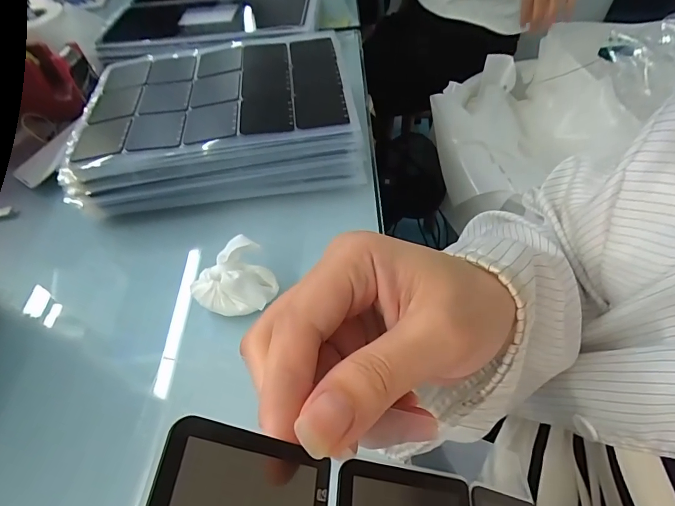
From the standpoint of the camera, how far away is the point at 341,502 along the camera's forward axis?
0.12 meters

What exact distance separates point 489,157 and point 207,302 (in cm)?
58.2

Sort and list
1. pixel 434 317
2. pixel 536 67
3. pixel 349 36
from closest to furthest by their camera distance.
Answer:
pixel 434 317, pixel 349 36, pixel 536 67

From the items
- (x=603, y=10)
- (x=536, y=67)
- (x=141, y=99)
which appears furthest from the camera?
(x=603, y=10)

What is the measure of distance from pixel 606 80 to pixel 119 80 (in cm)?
79.4

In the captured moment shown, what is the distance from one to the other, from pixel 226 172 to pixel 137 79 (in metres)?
0.18

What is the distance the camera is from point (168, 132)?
0.39 meters

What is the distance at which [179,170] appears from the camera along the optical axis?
380mm

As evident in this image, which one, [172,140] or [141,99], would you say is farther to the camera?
[141,99]

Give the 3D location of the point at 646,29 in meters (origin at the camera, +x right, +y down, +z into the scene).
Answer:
(0.612, -0.443, 0.818)

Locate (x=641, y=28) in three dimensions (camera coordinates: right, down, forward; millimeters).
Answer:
(603, -445, 818)

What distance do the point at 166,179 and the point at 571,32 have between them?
0.82 meters

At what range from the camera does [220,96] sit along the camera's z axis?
16.49 inches

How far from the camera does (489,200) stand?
2.280 ft

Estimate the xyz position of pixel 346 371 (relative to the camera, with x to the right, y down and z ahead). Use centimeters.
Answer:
(0.3, 3.7, 12.7)

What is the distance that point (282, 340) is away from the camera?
131 mm

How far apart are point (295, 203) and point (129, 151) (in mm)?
158

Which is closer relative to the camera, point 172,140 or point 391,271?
point 391,271

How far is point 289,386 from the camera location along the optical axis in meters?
0.12

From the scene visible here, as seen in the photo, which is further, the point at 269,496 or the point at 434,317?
the point at 434,317

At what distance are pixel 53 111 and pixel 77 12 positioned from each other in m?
0.17

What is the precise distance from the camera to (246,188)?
1.304 feet

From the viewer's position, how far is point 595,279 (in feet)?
0.93
